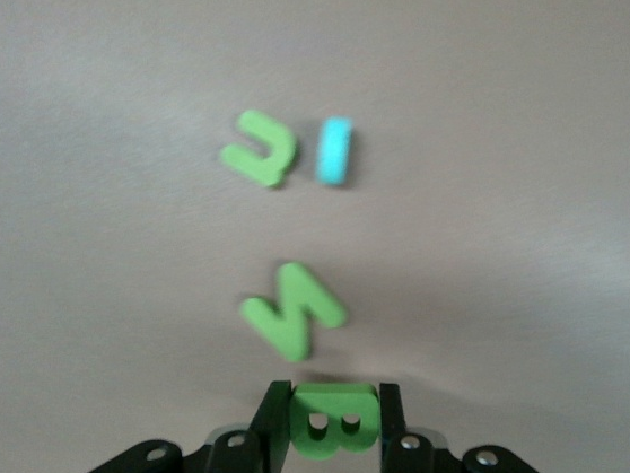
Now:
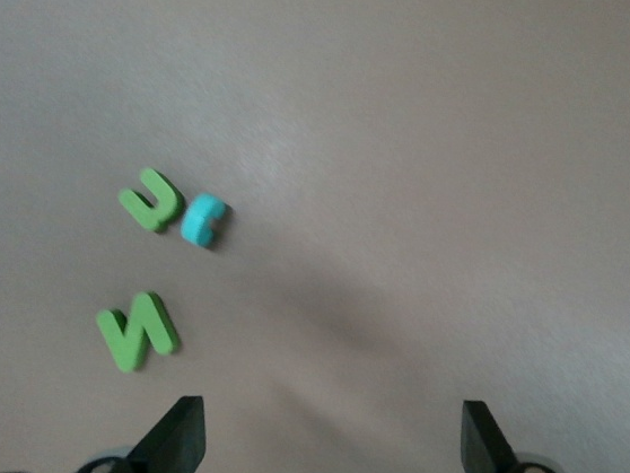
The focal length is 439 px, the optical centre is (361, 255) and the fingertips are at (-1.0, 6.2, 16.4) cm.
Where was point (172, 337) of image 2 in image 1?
[339, 305]
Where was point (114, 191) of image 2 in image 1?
[215, 152]
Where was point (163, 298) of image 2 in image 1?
[311, 265]
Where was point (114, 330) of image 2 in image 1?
[268, 318]
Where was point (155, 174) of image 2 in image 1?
[257, 115]
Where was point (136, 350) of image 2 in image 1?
[301, 333]
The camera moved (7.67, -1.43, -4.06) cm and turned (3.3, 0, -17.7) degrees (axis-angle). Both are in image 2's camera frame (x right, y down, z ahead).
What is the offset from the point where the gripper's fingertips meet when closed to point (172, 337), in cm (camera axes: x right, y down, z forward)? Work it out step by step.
Same point in image 1: (339, 305)
Lens distortion: small
Without the rotation = (339, 305) rotated by (-3.3, 0, 17.7) degrees = (321, 321)
Parallax in x = 321 - 172 = 149 px
Pixels from centre = 321 - 361 = -40 px
Depth = (focal length × move right - pixels from centre × move ahead) / parallax = (439 × 7.67 - (-40) × (-4.06)) / 149 = (3367.13 - 162.4) / 149 = 3204.73 / 149 = 21.5 cm
Right of the camera = (x - centre x) × depth / focal length = (172 - 361) × 21.5 / 439 = -9.3 cm
Down from the camera = (y - centre y) × depth / focal length = (337 - 255) × 21.5 / 439 = 4.0 cm
From the fingertips = (right, down, depth) - fingertips = (-9.3, 4.0, 21.5) - (-1.0, 6.2, 16.4) = (-8.3, -2.2, 5.1) cm
Between the fingers? no
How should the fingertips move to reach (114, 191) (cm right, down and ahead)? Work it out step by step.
Same point in image 1: (215, 152)
Lens distortion: small
Without the rotation = (215, 152) rotated by (-3.3, 0, 17.7) degrees = (251, 139)
Parallax in x = 251 - 114 = 137 px
Pixels from centre = 251 - 361 = -110 px
Depth = (focal length × move right - pixels from centre × move ahead) / parallax = (439 × 7.67 - (-110) × (-4.06)) / 137 = (3367.13 - 446.6) / 137 = 2920.53 / 137 = 21.3 cm
Right of the camera = (x - centre x) × depth / focal length = (114 - 361) × 21.3 / 439 = -12.0 cm
Down from the camera = (y - centre y) × depth / focal length = (191 - 255) × 21.3 / 439 = -3.1 cm
From the fingertips = (right, down, depth) - fingertips = (-12.0, -3.1, 21.3) - (-1.0, 6.2, 16.4) = (-11.0, -9.3, 4.9) cm
Between the fingers? no
